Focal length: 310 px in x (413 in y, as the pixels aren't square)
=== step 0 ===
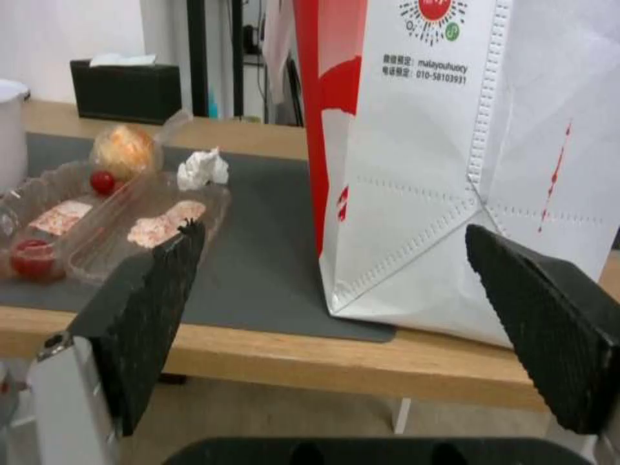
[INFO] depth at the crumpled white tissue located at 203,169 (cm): 47.5
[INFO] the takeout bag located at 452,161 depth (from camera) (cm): 22.9
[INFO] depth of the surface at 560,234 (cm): 22.5
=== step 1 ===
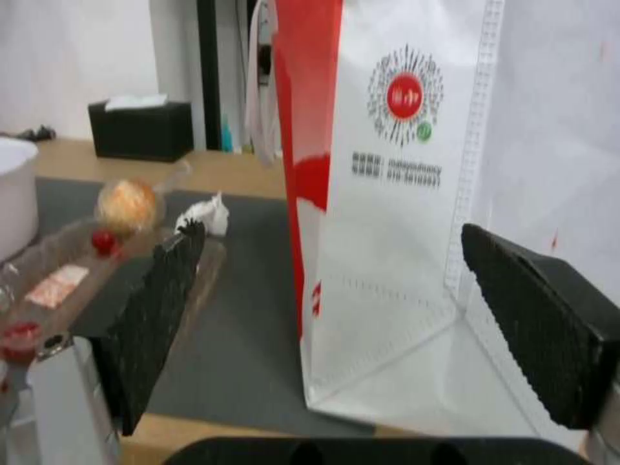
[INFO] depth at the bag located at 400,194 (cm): 21.0
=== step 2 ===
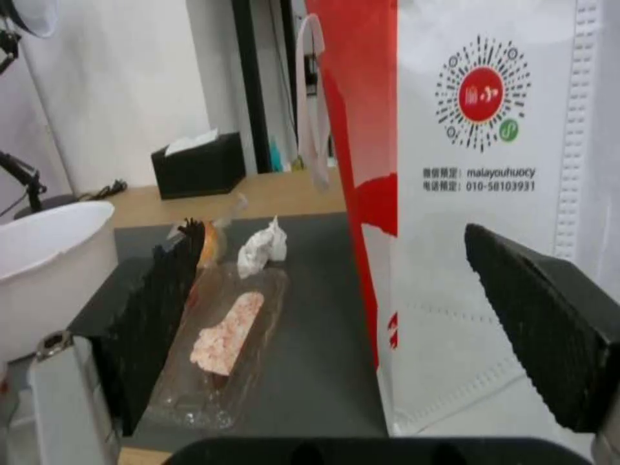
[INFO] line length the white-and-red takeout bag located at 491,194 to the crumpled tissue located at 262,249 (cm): 35.7
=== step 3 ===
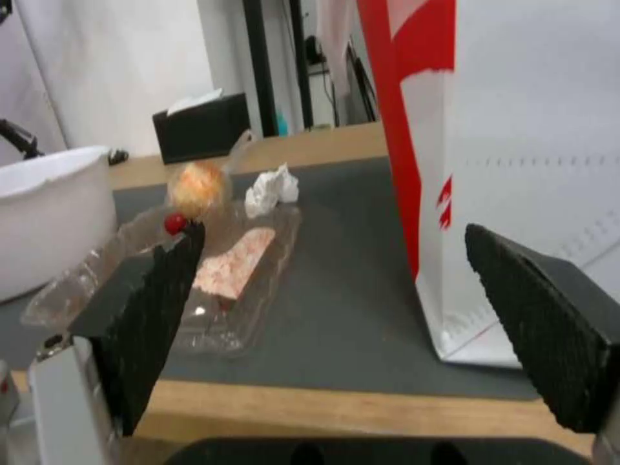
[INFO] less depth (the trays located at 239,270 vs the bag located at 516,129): bag
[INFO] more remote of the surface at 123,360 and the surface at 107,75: surface at 107,75
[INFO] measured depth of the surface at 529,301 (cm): 9.1
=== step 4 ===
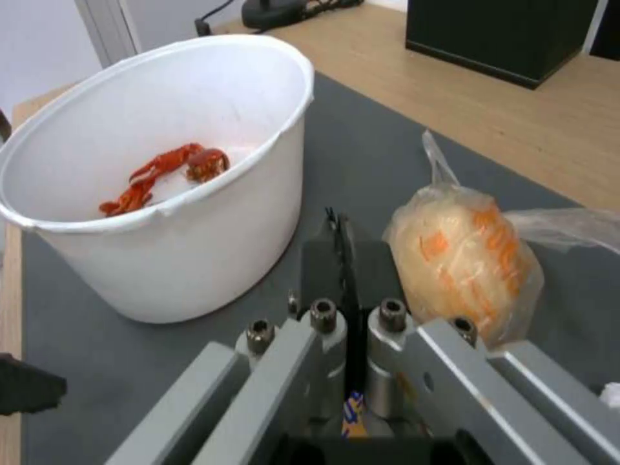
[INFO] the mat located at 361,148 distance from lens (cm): 34.7
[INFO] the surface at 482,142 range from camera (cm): 33.7
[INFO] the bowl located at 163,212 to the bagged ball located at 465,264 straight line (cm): 16.7
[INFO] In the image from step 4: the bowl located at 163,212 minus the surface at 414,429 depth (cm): 7.3
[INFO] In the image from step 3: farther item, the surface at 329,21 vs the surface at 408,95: surface at 329,21
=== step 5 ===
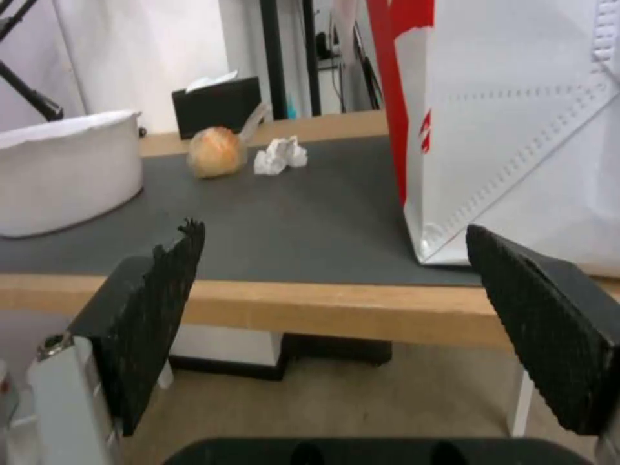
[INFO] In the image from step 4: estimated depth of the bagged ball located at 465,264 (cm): 17.9
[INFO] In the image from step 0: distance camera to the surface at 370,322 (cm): 27.8
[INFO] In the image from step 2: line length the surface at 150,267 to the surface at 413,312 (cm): 17.2
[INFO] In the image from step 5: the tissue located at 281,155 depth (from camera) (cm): 48.9
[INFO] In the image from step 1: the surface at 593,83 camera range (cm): 16.9
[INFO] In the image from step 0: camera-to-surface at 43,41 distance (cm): 79.3
